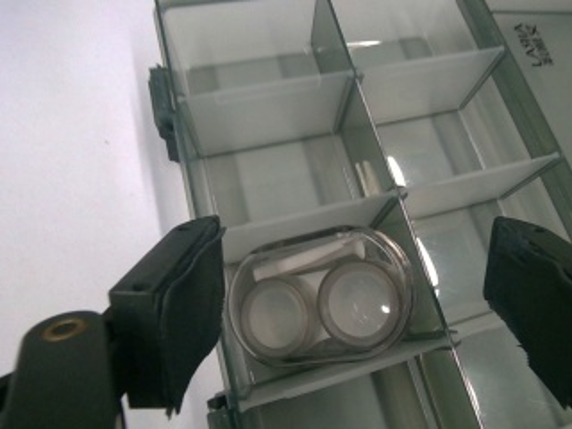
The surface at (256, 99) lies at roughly 5.5 in from the camera.
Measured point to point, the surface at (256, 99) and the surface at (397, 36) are 4.0 in apart.
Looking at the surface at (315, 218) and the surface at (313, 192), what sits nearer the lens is the surface at (315, 218).
